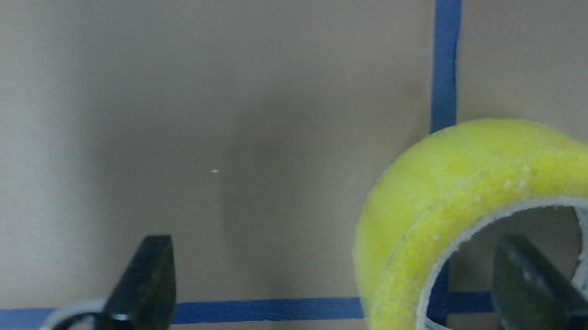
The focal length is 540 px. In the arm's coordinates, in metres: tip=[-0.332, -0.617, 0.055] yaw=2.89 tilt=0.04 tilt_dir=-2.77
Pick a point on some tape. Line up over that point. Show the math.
Tape: pixel (479, 172)
Spot straight below the gripper: (321, 188)
Gap right in the image ≈ 0.047 m
Gap up in the image ≈ 0.019 m
Image right, in the arm's axes = (cos(yaw), sin(yaw)) = (cos(2.89), sin(2.89)) = (-0.969, 0.249)
Image up, in the arm's axes = (-sin(yaw), cos(yaw)) = (-0.249, -0.969)
Move = gap right * image right + gap up * image up = 0.047 * (-0.969, 0.249) + 0.019 * (-0.249, -0.969) = (-0.050, -0.007) m
Goal = tip + move = (-0.332, -0.617) + (-0.050, -0.007) = (-0.382, -0.624) m
Length of the move = sqrt((-0.050)^2 + (-0.007)^2) = 0.050 m
Lined up before the move (within 0.02 m)? 0.050 >= 0.02, so no
